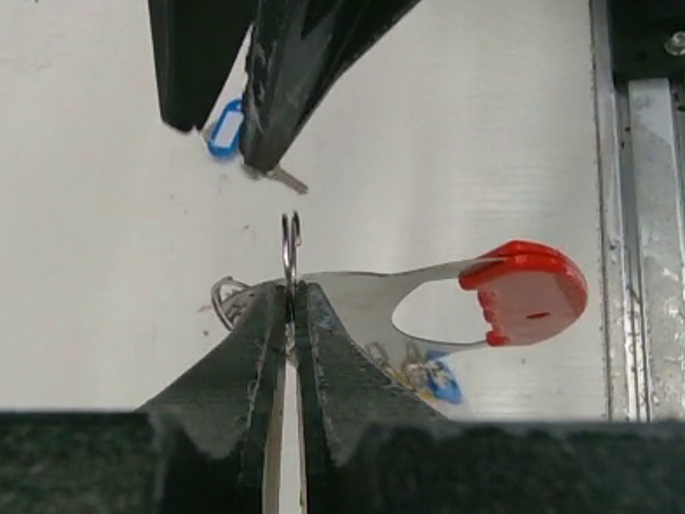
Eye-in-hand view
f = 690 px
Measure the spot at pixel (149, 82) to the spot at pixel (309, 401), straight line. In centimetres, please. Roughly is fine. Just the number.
46
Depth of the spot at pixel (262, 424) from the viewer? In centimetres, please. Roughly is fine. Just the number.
8
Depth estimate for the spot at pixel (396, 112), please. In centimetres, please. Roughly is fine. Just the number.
44
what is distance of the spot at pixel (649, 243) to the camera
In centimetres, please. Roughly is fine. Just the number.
38
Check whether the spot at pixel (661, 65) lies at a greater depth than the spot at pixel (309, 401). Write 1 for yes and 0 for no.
1
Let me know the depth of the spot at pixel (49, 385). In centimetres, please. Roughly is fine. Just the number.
45
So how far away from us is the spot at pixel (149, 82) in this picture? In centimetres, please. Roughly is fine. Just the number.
50
